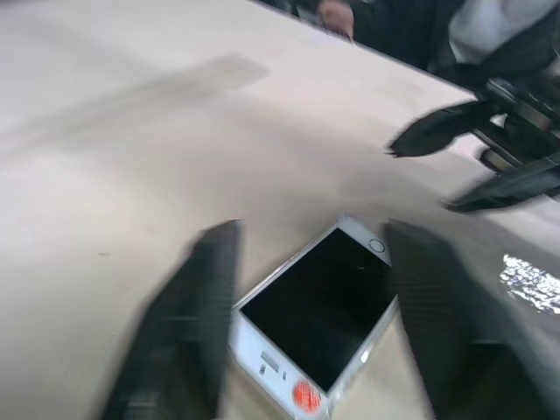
depth of the spot at pixel x=440, y=145 = 22.2 cm.
depth margin the spot at pixel x=265, y=290 over the spot at pixel x=304, y=376 = 2.8 cm.
the spot at pixel x=9, y=333 depth estimate = 12.6 cm.
the spot at pixel x=256, y=269 camera depth = 18.0 cm.
the spot at pixel x=555, y=94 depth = 19.5 cm.
viewer distance to the spot at pixel x=492, y=260 = 23.8 cm.
the spot at pixel x=440, y=145 ↔ the spot at pixel x=492, y=260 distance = 9.0 cm.
the spot at pixel x=304, y=376–the spot at pixel x=256, y=269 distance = 5.8 cm.
